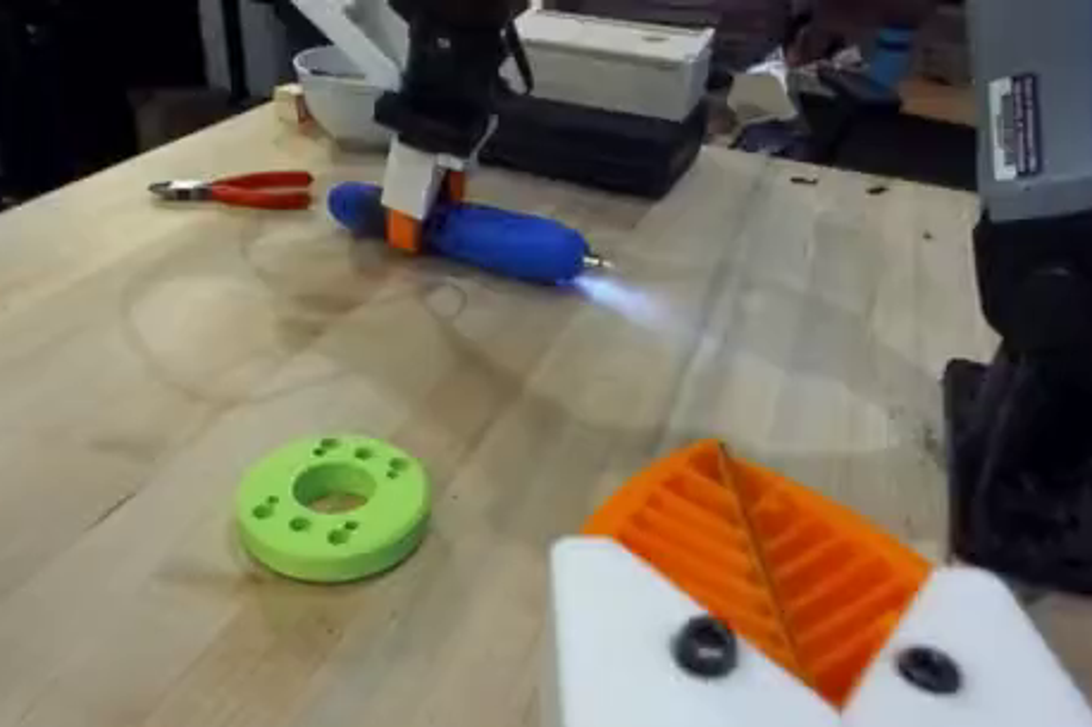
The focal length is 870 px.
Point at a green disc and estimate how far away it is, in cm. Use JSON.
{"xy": [334, 499], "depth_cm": 42.1}
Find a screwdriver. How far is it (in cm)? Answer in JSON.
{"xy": [513, 246], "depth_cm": 62.4}
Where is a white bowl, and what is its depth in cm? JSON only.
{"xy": [339, 94], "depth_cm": 79.6}
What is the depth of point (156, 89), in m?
2.254
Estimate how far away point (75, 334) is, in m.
0.539
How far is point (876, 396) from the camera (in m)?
0.539
